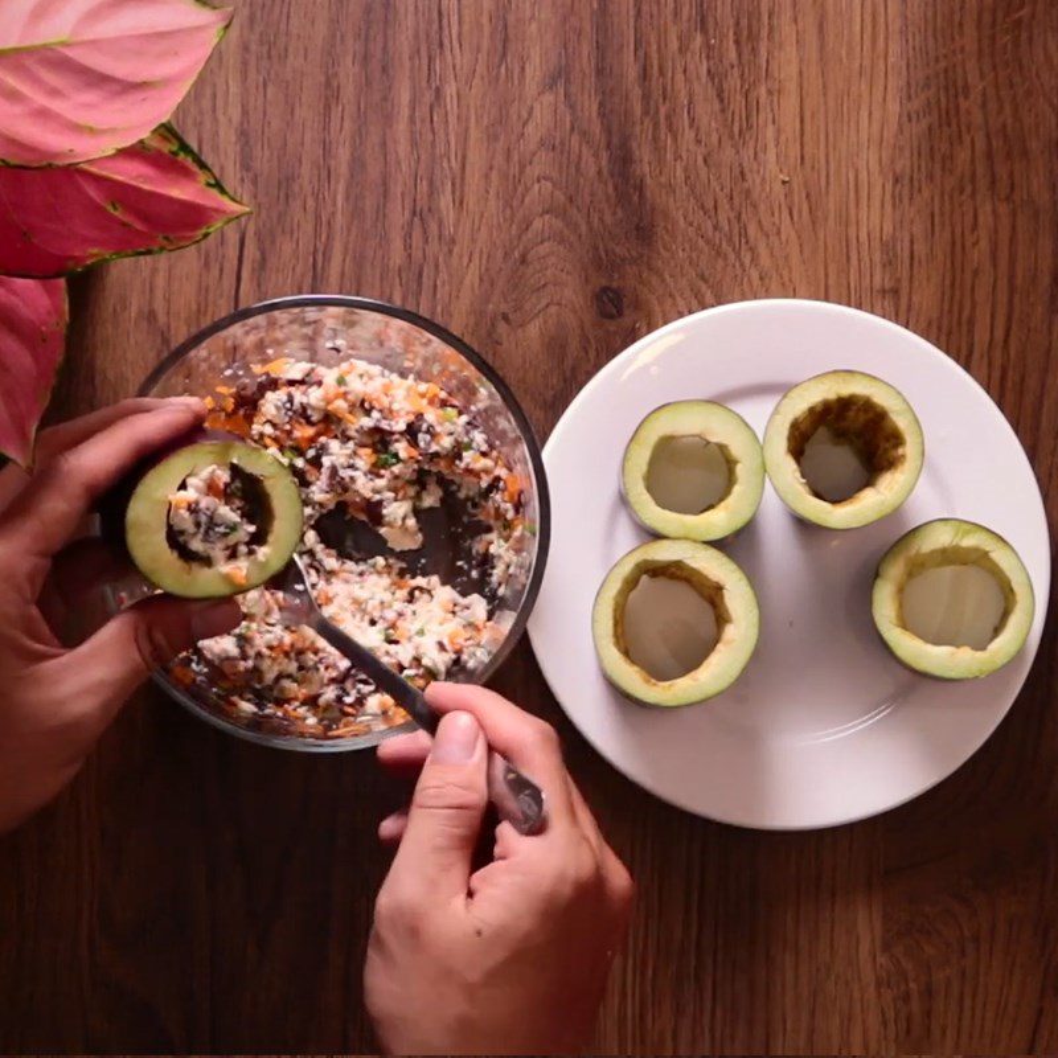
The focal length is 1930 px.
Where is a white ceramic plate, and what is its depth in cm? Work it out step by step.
Location: (799, 574)
Edges: (775, 300), (795, 828)
Apparent size = sqrt((795 - 775)^2 + (828 - 300)^2) = 528 px
True size ≈ 24.5 cm
Depth = focal length * true size / apparent size = 1930 * 24.5 / 528 = 89.6 cm
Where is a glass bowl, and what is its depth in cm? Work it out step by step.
Location: (398, 355)
Edges: (319, 295), (410, 728)
Apparent size = sqrt((410 - 319)^2 + (728 - 295)^2) = 442 px
True size ≈ 19.9 cm
Depth = focal length * true size / apparent size = 1930 * 19.9 / 442 = 86.9 cm
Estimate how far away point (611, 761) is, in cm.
87.8
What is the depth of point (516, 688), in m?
0.894
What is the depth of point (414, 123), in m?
0.904
